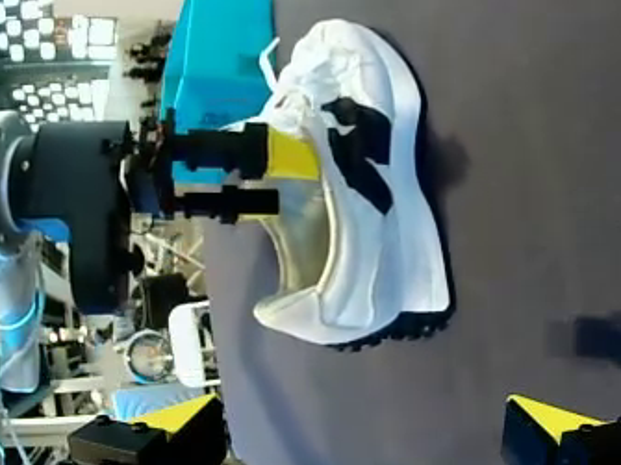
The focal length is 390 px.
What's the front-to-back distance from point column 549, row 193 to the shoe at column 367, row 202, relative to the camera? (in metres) 0.066 meters.
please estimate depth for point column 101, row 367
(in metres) 5.883 meters.
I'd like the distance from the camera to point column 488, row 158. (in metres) 0.228 meters.
